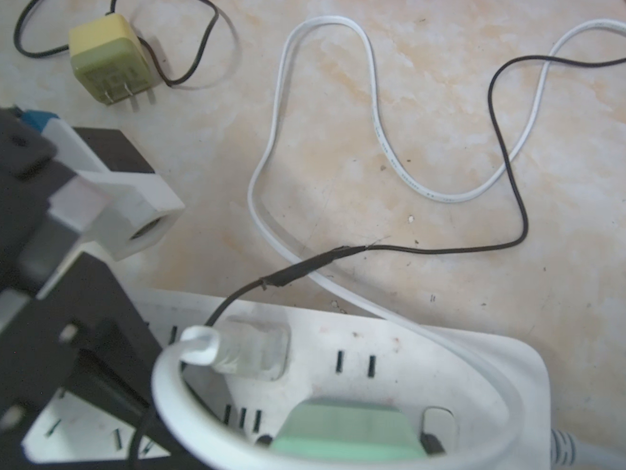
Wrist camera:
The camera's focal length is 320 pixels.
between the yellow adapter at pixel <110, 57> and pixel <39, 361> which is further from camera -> The yellow adapter at pixel <110, 57> sits farther back.
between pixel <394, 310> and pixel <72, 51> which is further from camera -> Pixel <72, 51> sits farther back.
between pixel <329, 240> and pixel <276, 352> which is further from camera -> Pixel <329, 240> sits farther back.
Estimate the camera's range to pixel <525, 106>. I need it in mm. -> That's 186mm.
